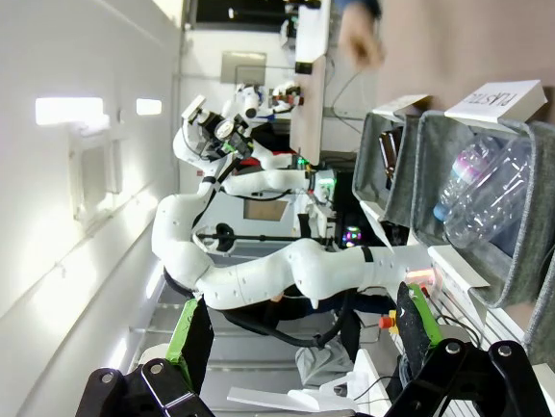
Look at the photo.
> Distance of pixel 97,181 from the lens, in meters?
About 2.834 m from the camera.
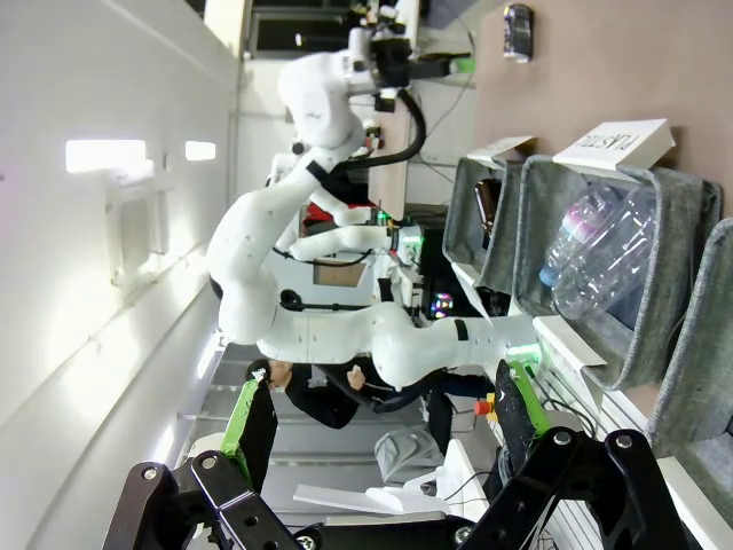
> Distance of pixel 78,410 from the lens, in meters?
About 1.798 m from the camera.
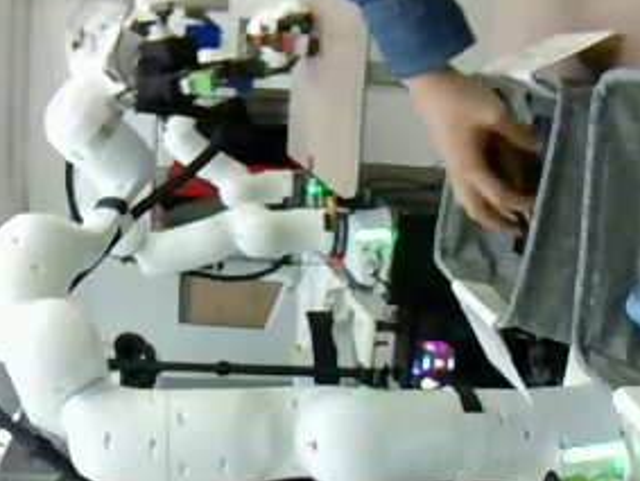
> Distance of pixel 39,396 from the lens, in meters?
About 0.830 m from the camera.
